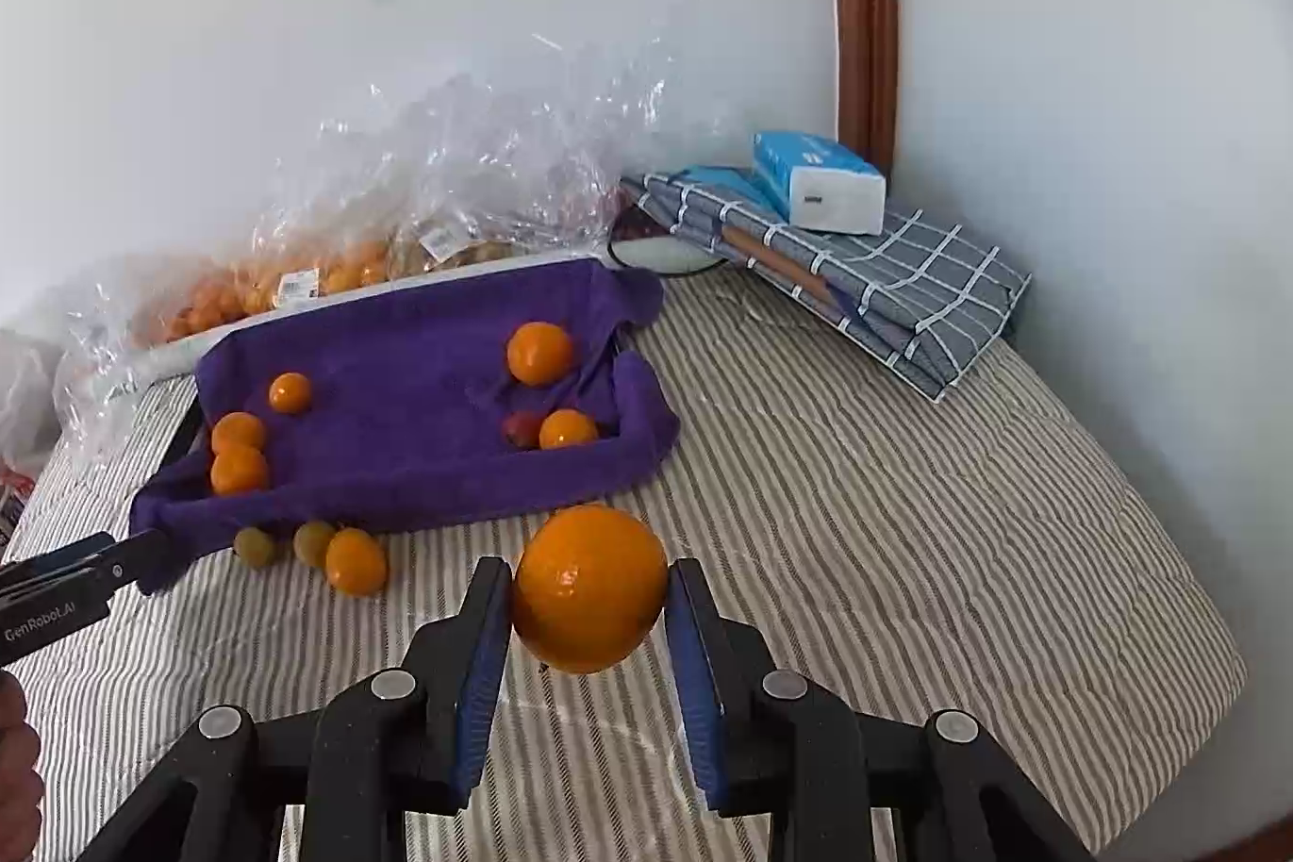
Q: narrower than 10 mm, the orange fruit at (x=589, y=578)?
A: no
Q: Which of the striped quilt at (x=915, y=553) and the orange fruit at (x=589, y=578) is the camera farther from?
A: striped quilt
